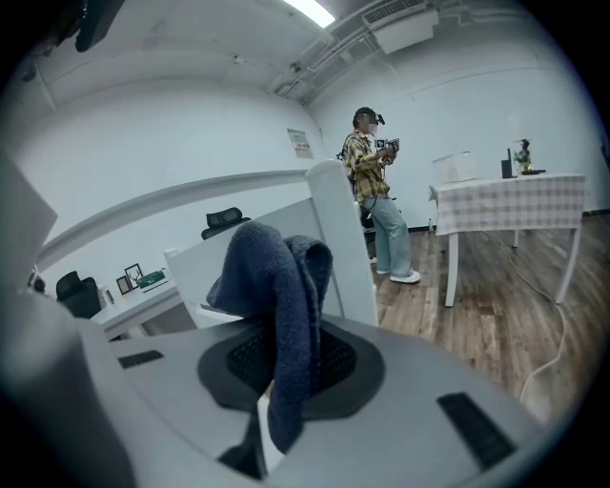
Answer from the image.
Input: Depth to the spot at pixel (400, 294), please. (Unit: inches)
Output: About 37.9in.
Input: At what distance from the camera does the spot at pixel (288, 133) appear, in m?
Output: 1.938m from the camera.
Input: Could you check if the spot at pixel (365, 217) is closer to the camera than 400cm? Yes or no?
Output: Yes.
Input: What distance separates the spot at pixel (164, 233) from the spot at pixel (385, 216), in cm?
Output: Roughly 194.9cm in a straight line.
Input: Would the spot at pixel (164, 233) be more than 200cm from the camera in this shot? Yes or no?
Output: No.
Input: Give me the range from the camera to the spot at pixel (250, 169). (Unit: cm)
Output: The spot at pixel (250, 169) sits about 151.9cm away.
